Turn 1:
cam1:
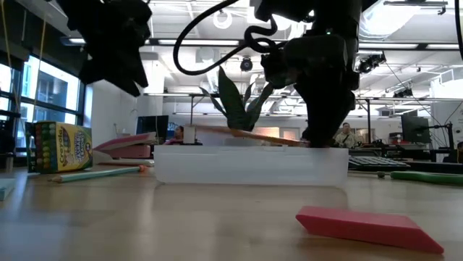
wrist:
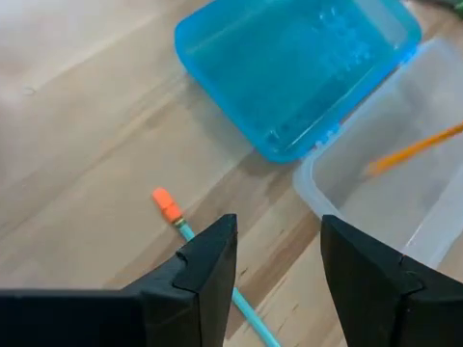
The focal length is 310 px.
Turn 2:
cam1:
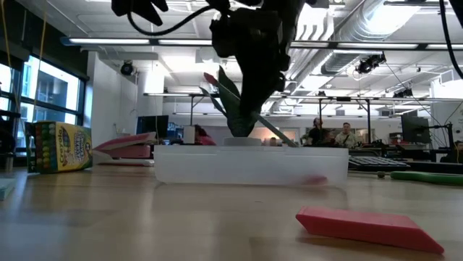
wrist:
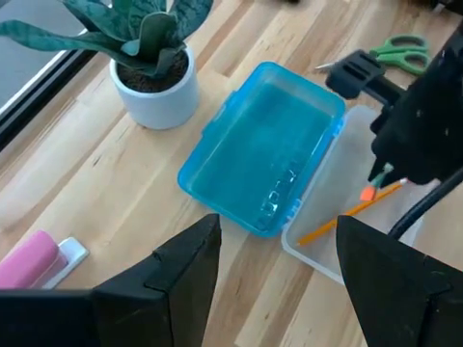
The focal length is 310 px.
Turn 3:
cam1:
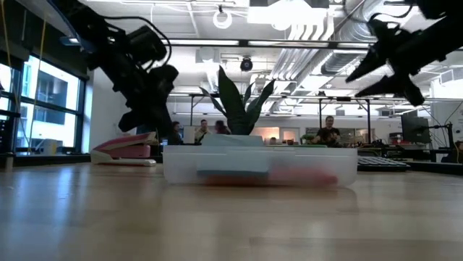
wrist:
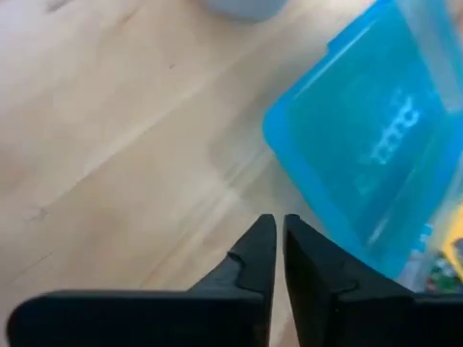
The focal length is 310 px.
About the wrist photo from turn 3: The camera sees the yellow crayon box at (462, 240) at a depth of twenty centimetres.
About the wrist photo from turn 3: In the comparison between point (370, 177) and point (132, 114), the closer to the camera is point (132, 114).
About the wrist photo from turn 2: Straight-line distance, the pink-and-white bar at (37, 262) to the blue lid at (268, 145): twenty-eight centimetres.
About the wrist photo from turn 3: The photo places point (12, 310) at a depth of thirteen centimetres.
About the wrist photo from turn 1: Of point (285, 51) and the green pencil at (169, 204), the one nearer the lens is the green pencil at (169, 204).
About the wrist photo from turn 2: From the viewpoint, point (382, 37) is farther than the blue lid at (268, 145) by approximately eight centimetres.
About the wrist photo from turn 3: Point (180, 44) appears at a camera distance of nineteen centimetres.
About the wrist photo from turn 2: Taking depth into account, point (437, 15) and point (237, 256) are fifty-three centimetres apart.
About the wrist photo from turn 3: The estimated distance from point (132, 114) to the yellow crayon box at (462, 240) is twenty-three centimetres.
